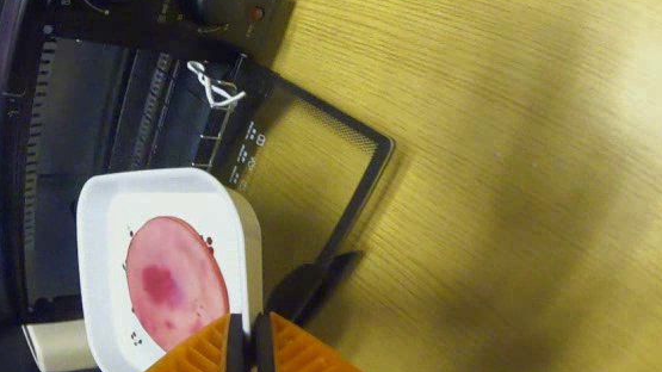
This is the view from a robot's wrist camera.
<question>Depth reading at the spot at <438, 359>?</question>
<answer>About 230 millimetres</answer>
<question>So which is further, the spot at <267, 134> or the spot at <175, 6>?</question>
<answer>The spot at <267, 134></answer>
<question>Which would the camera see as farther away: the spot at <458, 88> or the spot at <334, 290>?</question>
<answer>The spot at <334, 290></answer>
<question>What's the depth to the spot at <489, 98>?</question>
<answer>About 205 millimetres</answer>
